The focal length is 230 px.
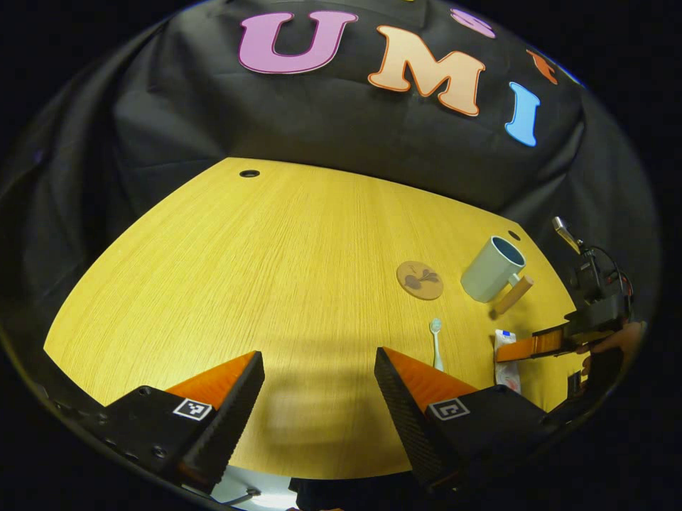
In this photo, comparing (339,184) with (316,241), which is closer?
(316,241)

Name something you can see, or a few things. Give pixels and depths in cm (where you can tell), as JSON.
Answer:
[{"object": "cup", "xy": [491, 268], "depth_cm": 29.0}, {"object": "tube", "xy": [508, 376]}]

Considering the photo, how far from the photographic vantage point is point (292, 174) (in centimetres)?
56.6

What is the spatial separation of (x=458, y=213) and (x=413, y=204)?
0.17 meters

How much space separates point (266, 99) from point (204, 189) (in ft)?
1.12

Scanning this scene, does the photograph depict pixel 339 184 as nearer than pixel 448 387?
No

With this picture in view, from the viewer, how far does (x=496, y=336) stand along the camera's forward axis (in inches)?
10.56

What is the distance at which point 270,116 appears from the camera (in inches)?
19.97

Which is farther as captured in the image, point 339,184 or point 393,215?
point 339,184

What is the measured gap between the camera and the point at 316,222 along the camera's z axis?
1.347 ft

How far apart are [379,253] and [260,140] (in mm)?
522

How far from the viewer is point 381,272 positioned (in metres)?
0.34

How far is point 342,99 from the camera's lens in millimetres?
474

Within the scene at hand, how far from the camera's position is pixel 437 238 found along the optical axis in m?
0.46

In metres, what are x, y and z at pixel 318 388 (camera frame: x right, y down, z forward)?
(-0.020, 0.151, 0.191)

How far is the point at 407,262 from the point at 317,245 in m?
0.15

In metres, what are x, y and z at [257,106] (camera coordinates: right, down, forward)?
(-0.221, -0.482, 0.476)

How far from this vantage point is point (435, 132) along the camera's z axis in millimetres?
527
